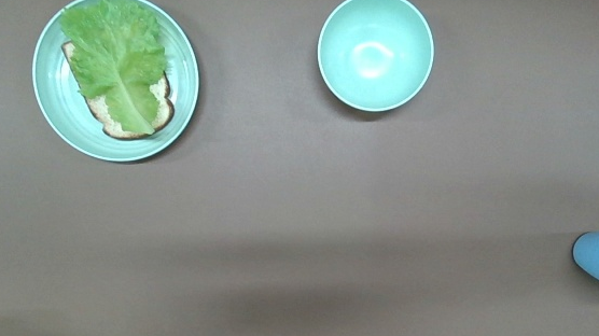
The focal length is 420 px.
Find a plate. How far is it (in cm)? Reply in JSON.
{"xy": [67, 113], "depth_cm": 52.2}
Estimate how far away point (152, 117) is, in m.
0.501
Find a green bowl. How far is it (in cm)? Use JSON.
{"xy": [375, 49], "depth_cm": 52.3}
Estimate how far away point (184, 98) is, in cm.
52.8
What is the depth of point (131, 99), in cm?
49.4
